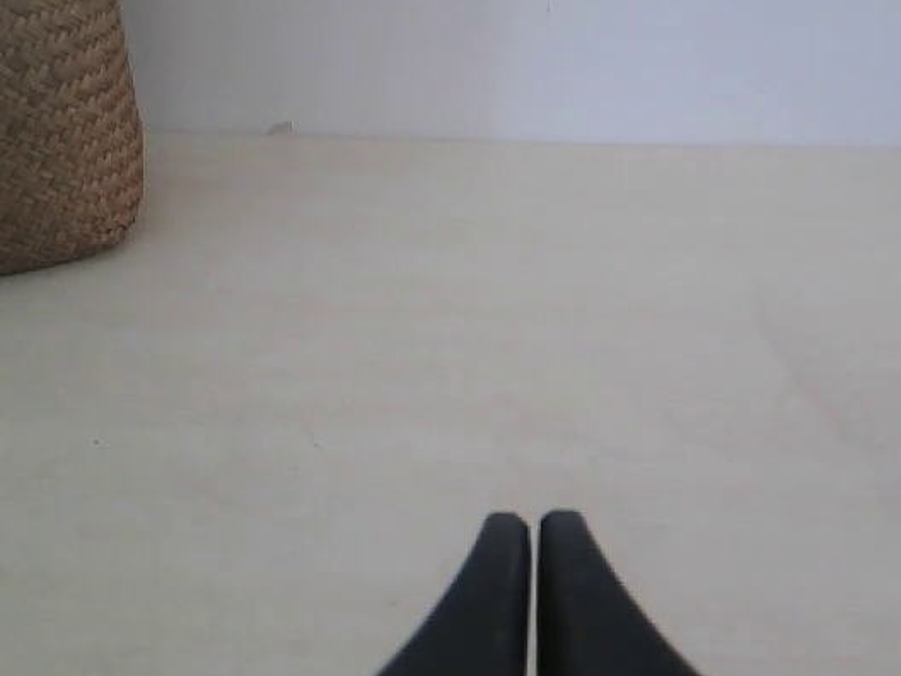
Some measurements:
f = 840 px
The wicker basket located at (70, 120) is to the right of the end effector, true?
no
Measured only along the gripper's pointing direction, how far away from the fingertips is the wicker basket located at (70, 120) (cm)?
around 35.3 centimetres
Determine the vertical component, in the gripper camera image, of the wicker basket located at (70, 120)'s offset from the gripper's pointing line. (in cm)
up by 2.8 centimetres
